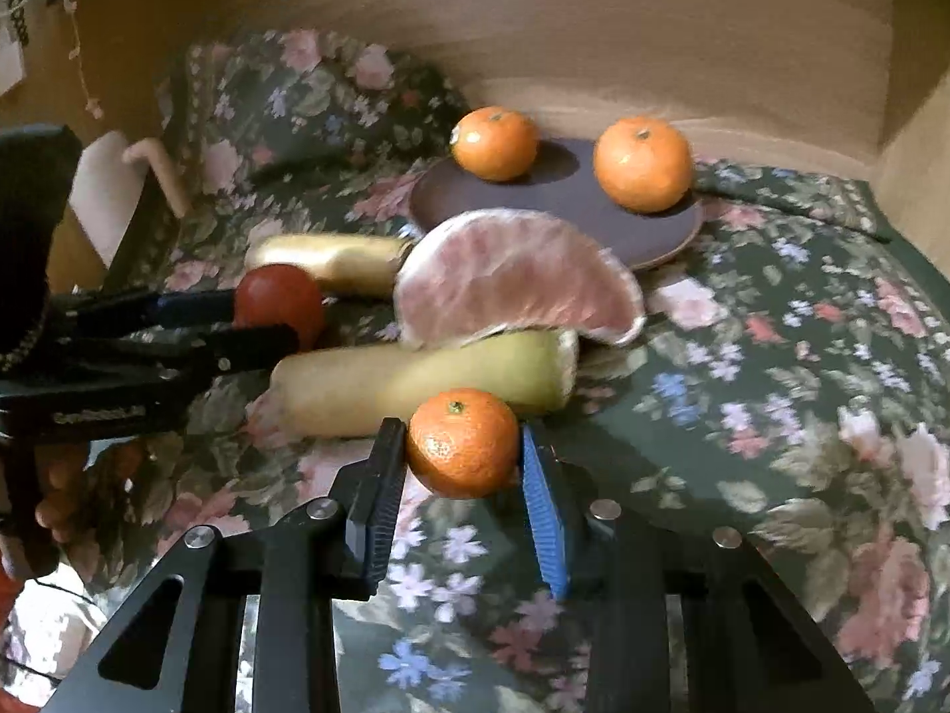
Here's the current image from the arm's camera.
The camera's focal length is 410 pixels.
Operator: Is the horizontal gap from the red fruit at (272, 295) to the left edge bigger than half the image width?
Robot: no
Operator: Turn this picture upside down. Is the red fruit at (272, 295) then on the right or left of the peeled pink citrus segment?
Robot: right
